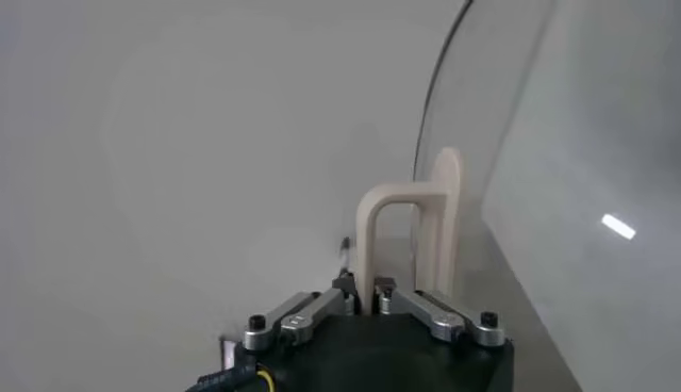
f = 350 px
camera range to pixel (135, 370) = 81.4 cm
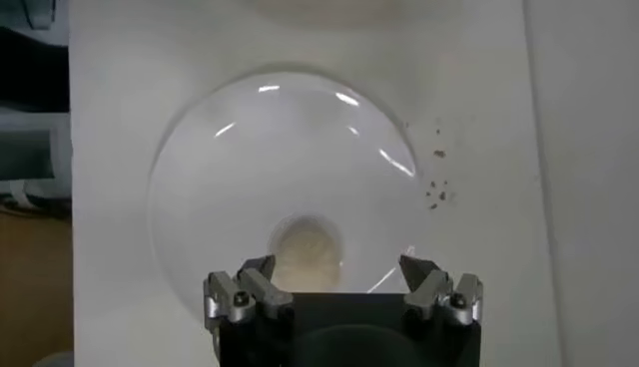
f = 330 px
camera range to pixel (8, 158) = 81.5 cm
